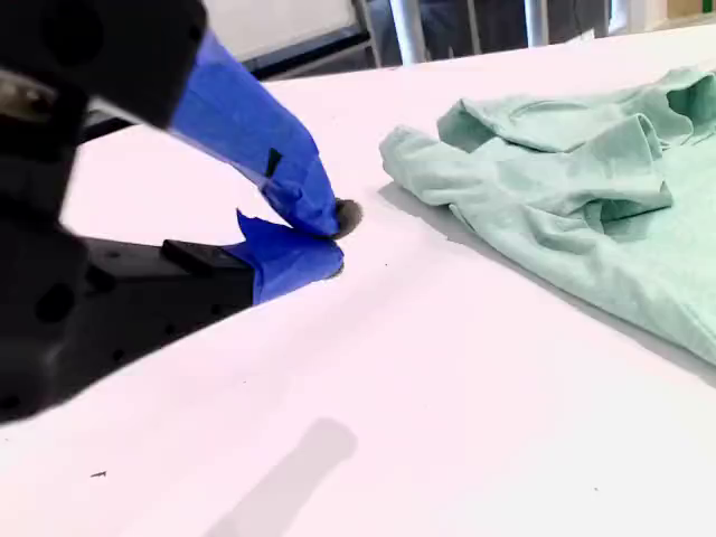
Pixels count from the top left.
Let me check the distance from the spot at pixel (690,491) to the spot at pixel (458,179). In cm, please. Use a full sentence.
The estimated distance from the spot at pixel (458,179) to the spot at pixel (690,491) is 22.1 centimeters.
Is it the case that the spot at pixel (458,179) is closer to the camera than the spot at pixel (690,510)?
no
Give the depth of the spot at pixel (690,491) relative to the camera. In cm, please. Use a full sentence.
The range from the camera to the spot at pixel (690,491) is 13.9 centimeters.
